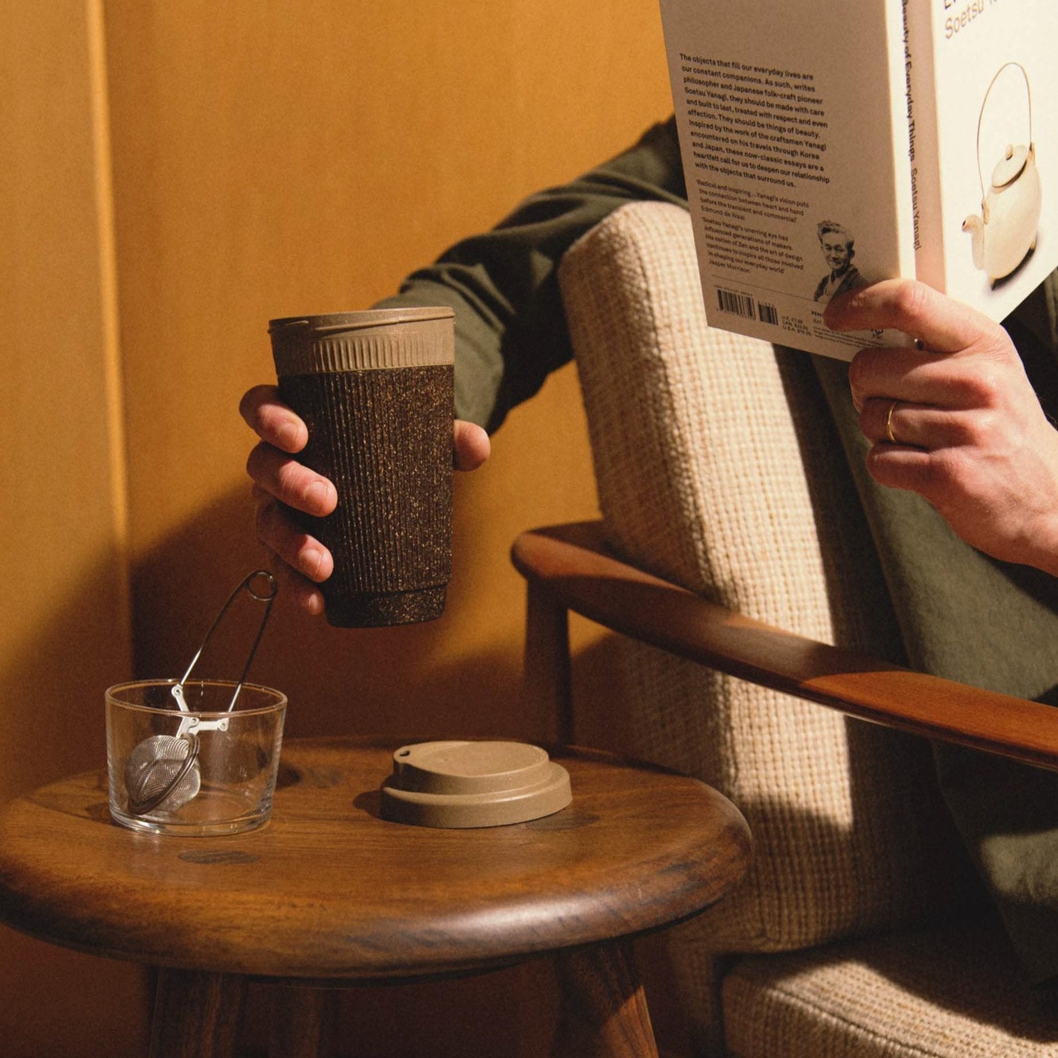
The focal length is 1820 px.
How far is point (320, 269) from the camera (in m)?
1.355
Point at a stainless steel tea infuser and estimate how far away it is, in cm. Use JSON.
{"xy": [180, 751], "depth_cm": 85.7}
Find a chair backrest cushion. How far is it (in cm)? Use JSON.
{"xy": [766, 557], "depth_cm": 109.5}
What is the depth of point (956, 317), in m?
0.853
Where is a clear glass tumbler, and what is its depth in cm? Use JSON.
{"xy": [192, 755], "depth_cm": 85.7}
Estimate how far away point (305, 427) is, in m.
0.892
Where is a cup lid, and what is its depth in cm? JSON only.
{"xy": [473, 785], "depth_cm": 88.5}
